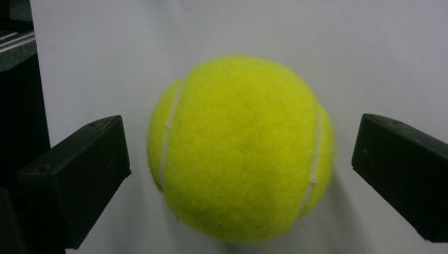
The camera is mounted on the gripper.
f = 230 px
Let's figure out how wide the tennis ball at x=240, y=134 is.
(a) 7 in
(b) 2 in
(c) 4 in
b

